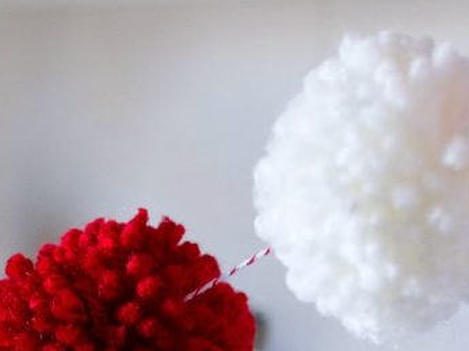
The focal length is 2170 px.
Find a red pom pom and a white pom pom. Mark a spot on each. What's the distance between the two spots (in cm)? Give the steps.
Red pom pom: at (115, 344), depth ≈ 51.9 cm
White pom pom: at (396, 184), depth ≈ 49.8 cm
Offset in the image plane ≈ 7.4 cm
Depth offset = 51.9 - 49.8 = 2.1 cm
Total distance = √(offset in the image plane² + depth offset²) = √(7.4² + 2.1²) = 7.7 cm
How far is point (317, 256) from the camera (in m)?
0.505
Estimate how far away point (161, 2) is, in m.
0.913
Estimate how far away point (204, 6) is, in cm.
90.4
